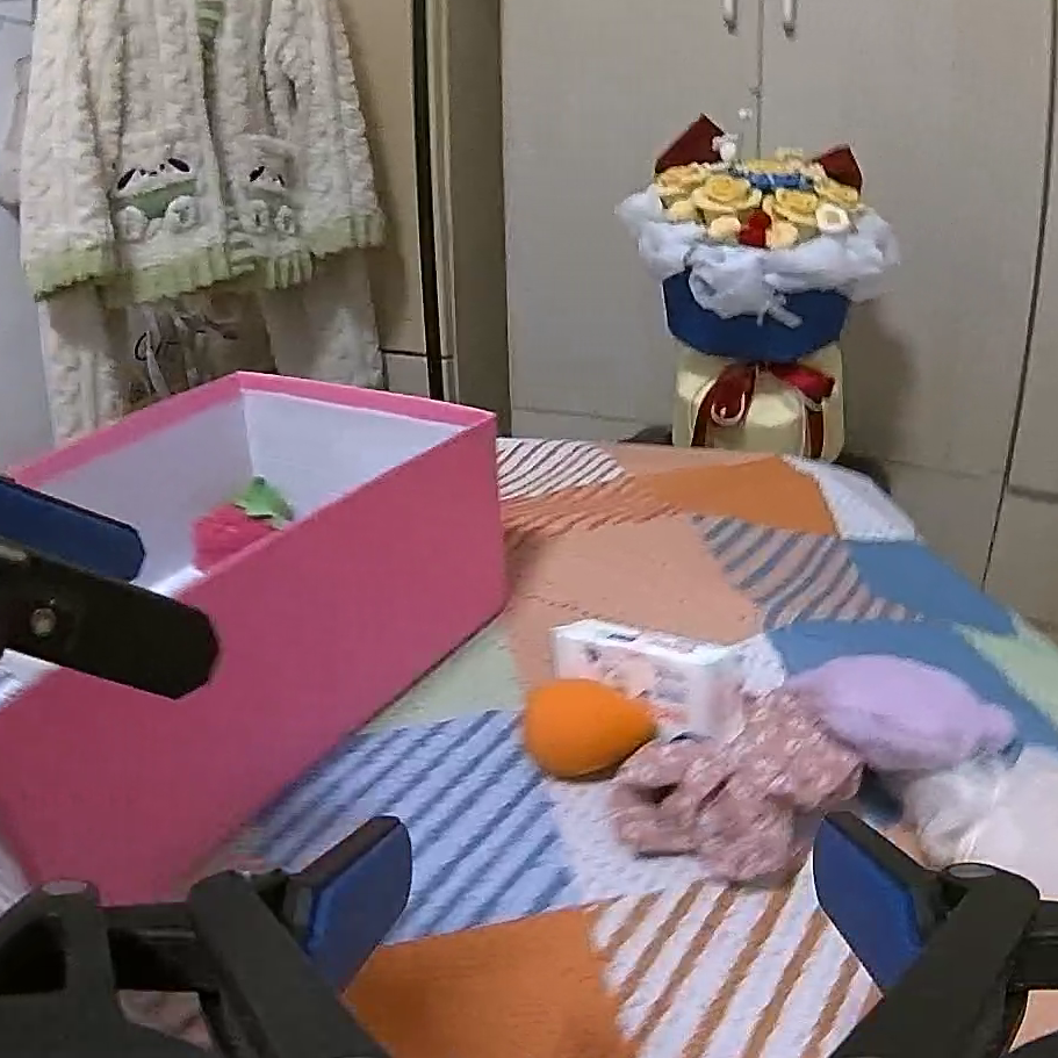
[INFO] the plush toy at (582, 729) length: 5.5cm
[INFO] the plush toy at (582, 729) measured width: 3.9cm
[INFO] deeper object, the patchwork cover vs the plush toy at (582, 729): the plush toy
